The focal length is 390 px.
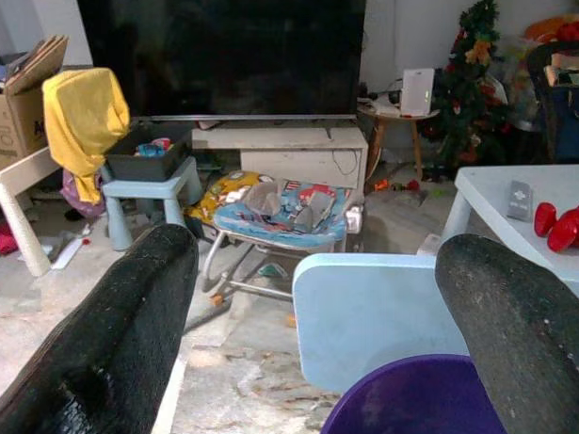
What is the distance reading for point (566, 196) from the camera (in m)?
0.905

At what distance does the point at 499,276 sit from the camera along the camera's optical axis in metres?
0.075

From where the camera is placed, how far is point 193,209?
145.1cm

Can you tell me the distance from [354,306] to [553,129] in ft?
3.837

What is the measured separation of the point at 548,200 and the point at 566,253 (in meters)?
0.215

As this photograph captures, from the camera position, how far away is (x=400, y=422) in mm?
401

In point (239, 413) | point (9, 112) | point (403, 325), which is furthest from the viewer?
point (9, 112)

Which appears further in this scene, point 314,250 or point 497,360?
point 314,250

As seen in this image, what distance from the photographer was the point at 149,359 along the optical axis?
0.226ft

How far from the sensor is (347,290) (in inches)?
17.33

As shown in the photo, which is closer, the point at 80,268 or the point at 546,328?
the point at 546,328

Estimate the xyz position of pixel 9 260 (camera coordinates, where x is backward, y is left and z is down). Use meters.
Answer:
(-1.395, 1.015, 0.157)

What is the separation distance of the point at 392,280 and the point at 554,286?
0.370 meters

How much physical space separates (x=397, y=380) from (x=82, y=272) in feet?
4.194

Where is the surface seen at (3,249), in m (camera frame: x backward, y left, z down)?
(-1.404, 1.046, 0.120)

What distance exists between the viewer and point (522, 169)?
1.025 meters

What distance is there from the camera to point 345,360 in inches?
18.85

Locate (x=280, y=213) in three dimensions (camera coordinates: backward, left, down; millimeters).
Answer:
(-1349, 34, -14)

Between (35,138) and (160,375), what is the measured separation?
1470 millimetres

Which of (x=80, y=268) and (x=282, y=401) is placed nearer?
(x=282, y=401)

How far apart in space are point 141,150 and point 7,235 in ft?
1.945

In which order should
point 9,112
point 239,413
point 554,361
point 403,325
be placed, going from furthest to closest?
point 9,112 → point 239,413 → point 403,325 → point 554,361

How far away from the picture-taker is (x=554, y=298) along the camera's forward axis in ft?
0.213
